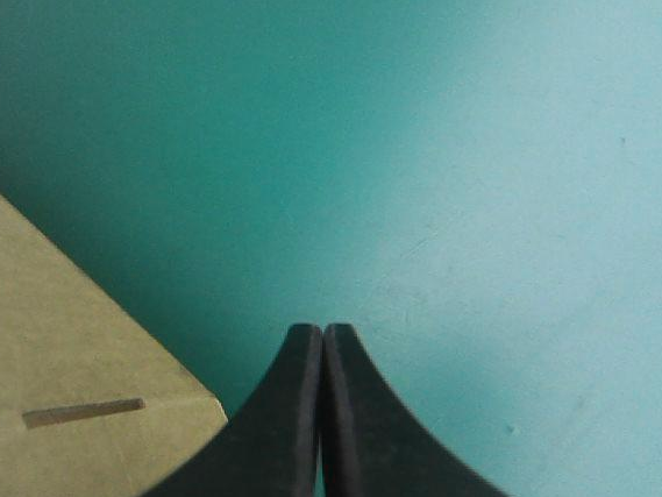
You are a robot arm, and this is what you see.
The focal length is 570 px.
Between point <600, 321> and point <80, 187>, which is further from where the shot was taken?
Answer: Point <80, 187> lies farther out.
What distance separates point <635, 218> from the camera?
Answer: The depth is 31.5 centimeters.
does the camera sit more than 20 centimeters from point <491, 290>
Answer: Yes
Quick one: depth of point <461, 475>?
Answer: 7.1 centimeters, roughly.
